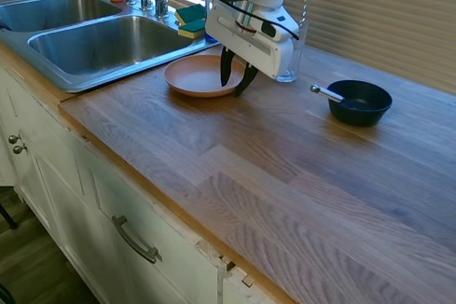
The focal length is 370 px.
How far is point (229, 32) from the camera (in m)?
0.728
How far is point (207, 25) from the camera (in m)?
0.765
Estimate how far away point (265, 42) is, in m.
0.673
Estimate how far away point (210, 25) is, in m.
0.759
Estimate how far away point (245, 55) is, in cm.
71.9
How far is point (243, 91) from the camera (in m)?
0.777
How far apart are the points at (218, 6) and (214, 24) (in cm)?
4.1
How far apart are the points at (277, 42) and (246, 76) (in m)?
0.124
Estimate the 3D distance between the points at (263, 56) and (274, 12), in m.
0.083
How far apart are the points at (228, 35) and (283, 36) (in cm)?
13.8
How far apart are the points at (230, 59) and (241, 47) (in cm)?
5.3
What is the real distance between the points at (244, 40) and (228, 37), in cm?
4.1
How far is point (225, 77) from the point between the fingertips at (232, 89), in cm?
3.0
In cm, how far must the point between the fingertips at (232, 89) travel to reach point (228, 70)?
4.4
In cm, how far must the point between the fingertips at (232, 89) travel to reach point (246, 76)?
6.8
